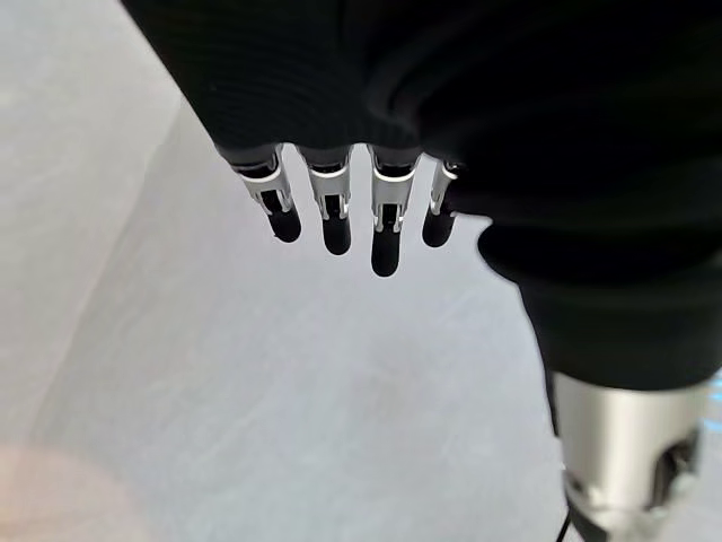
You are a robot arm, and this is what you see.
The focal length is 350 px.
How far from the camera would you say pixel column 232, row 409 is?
24.0 inches
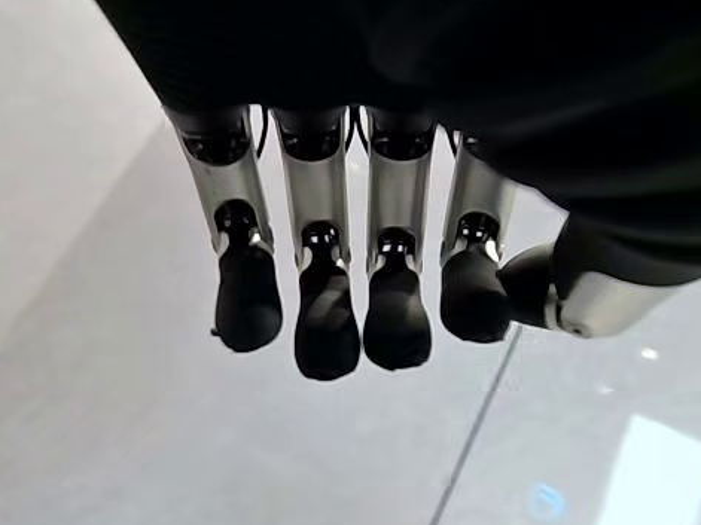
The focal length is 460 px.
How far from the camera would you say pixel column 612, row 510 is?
26.9 inches
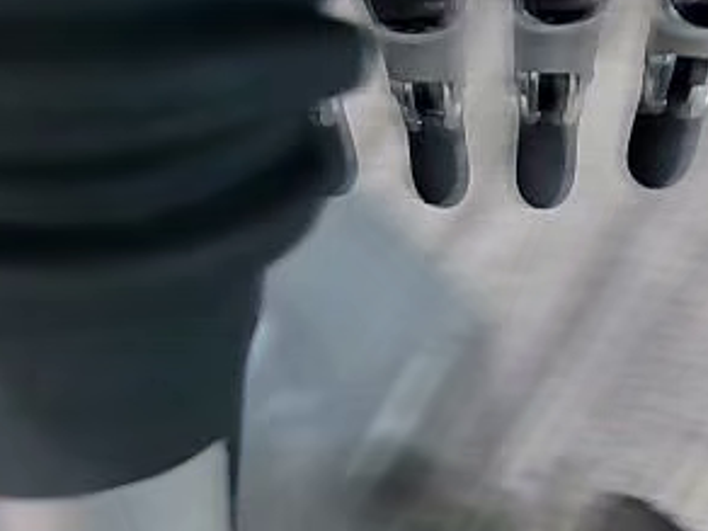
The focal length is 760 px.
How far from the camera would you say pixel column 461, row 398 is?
24.4 inches
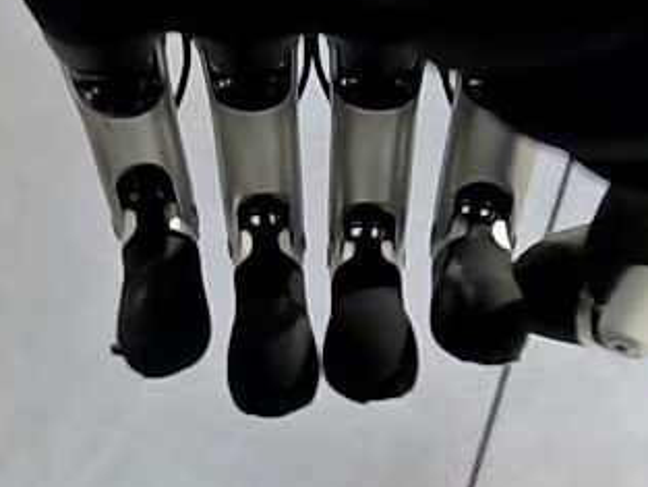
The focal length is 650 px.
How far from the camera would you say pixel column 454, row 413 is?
26.3 inches
